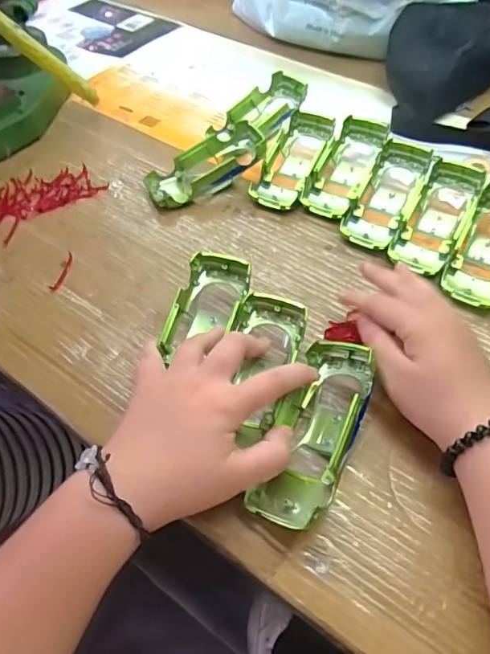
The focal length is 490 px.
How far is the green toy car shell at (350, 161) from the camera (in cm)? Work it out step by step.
Opposite edges: (369, 120), (318, 215)
Actual span: about 11.5 cm
Span in the image = sqrt((369 - 318)^2 + (215 - 120)^2) = 108 px
Depth = focal length * actual span / span in the image = 490 * 11.5 / 108 = 52.2 cm
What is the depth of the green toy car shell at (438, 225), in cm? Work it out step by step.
Opposite edges: (466, 165), (410, 269)
Actual span: about 11.4 cm
Span in the image = sqrt((466 - 410)^2 + (269 - 165)^2) = 118 px
Depth = focal length * actual span / span in the image = 490 * 11.4 / 118 = 47.3 cm
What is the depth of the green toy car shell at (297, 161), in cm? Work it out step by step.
Opposite edges: (318, 115), (265, 207)
Actual span: about 11.6 cm
Span in the image = sqrt((318 - 265)^2 + (207 - 115)^2) = 106 px
Depth = focal length * actual span / span in the image = 490 * 11.6 / 106 = 53.6 cm
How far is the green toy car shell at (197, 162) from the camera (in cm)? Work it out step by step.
Opposite edges: (153, 204), (256, 129)
Actual span: about 13.5 cm
Span in the image = sqrt((256 - 153)^2 + (204 - 129)^2) = 127 px
Depth = focal length * actual span / span in the image = 490 * 13.5 / 127 = 52.1 cm
